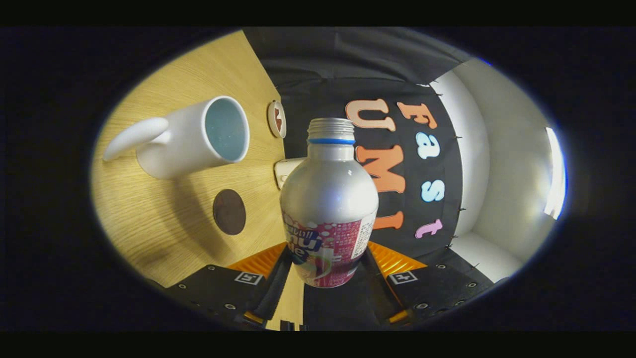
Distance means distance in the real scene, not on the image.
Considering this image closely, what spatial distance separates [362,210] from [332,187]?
25mm

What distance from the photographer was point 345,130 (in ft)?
0.305

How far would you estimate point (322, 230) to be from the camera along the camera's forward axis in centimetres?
9.0

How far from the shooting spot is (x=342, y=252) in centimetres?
9.9

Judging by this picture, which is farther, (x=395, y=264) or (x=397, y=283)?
(x=395, y=264)

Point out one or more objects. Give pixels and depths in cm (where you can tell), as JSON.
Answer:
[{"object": "bottle", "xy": [329, 199], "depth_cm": 8.7}, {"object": "dark round coaster", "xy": [230, 212]}, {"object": "white cup", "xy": [199, 136]}]

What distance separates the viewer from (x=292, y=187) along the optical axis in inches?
3.76

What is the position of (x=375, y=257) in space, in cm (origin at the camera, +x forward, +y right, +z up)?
(10.4, 4.0, -6.6)

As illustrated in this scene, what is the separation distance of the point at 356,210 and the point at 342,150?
0.136 ft

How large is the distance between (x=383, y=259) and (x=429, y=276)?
0.043 metres

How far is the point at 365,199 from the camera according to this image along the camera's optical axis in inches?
3.68

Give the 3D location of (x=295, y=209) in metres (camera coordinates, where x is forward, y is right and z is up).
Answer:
(0.092, -0.016, -0.018)

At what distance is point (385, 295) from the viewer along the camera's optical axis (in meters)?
0.062

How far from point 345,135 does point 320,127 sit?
0.016 m

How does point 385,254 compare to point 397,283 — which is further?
point 385,254

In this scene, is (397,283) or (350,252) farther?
(350,252)

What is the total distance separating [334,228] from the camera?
0.090m

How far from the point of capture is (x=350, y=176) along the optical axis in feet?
0.306
